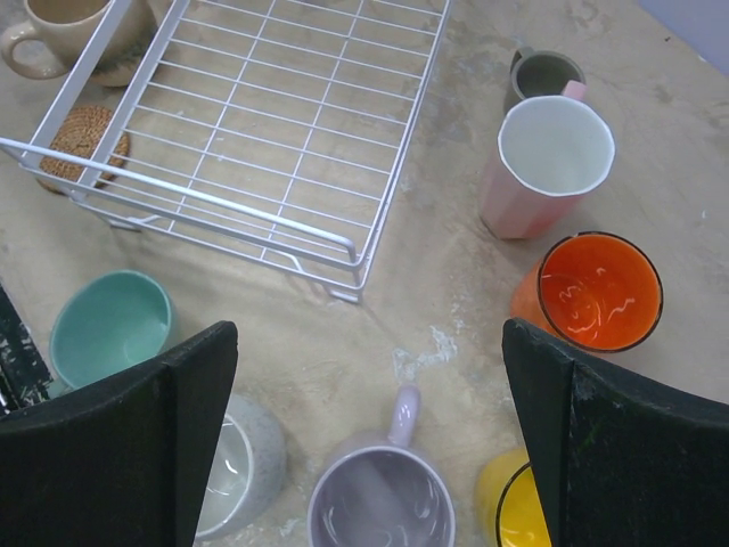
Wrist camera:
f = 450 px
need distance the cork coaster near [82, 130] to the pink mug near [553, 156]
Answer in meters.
0.449 m
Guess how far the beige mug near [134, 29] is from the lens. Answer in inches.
16.1 in
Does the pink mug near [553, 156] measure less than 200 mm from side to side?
yes
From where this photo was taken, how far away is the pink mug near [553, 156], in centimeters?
35.8 cm
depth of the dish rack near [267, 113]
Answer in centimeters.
45.5 cm
